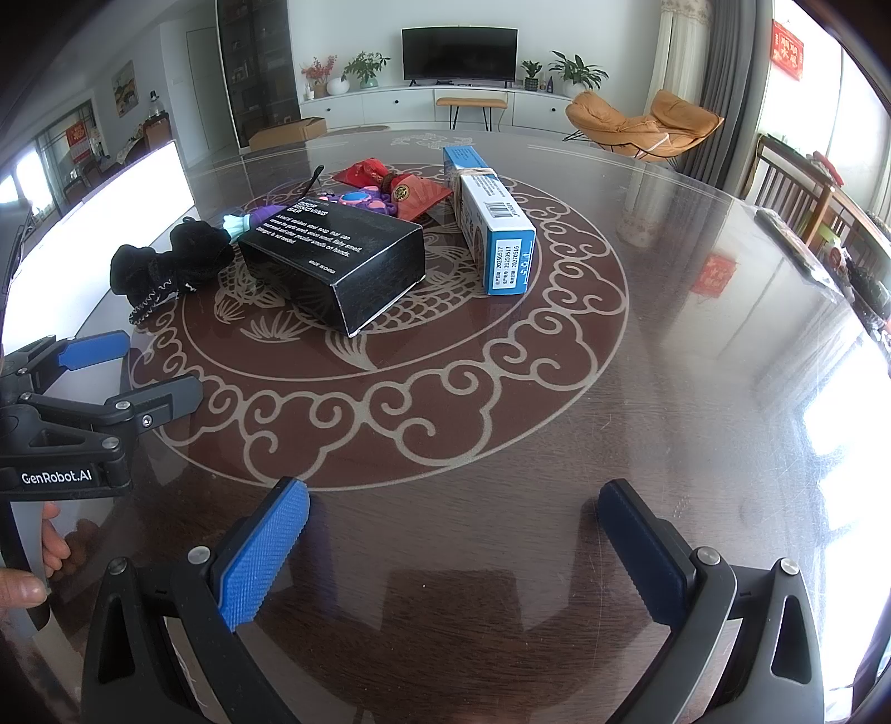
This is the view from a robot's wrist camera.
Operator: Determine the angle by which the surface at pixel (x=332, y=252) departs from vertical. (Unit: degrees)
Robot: around 89°
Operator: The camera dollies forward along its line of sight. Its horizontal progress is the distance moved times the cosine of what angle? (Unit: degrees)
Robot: around 51°
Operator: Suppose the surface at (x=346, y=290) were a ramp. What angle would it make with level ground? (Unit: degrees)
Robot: around 90°
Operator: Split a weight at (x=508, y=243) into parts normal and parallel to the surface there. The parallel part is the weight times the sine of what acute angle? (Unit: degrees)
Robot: around 88°
